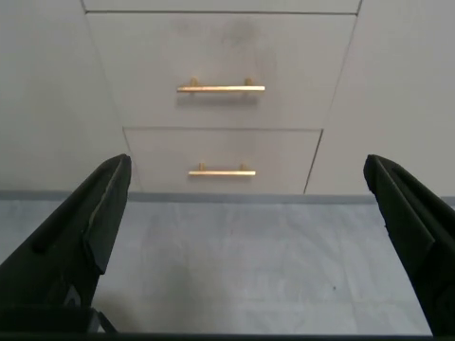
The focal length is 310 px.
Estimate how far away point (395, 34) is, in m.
0.482
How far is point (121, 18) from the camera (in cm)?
46.5
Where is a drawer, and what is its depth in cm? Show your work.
Position in the image: (164, 48)
Edge pixels: (104, 70), (339, 71)
Size in the image = √((339 - 104)² + (71 - 70)²) = 235 px
Physical size ≈ 40.5 cm
Depth = focal length · physical size / size in the image = 310 · 40.5 / 235 = 53.4 cm
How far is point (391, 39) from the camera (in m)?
0.487
